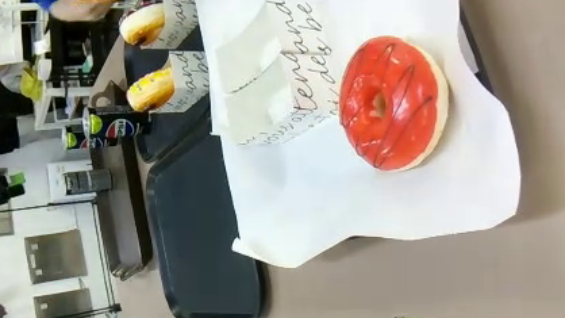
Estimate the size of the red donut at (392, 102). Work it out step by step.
Real span ≈ 9.3 cm
Opposite edges: (394, 37), (394, 171)
Span in the image = 171 - 37 = 134 px
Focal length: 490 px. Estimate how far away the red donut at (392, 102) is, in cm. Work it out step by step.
Distance = focal length * real span / span in the image = 490 * 9.3 / 134 = 34.0 cm
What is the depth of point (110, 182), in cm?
106.6
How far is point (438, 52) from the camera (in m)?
0.302
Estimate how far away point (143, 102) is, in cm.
62.1
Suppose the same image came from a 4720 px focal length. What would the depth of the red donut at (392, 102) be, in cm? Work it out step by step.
Distance = focal length * real span / span in the image = 4720 * 9.3 / 134 = 327.6 cm
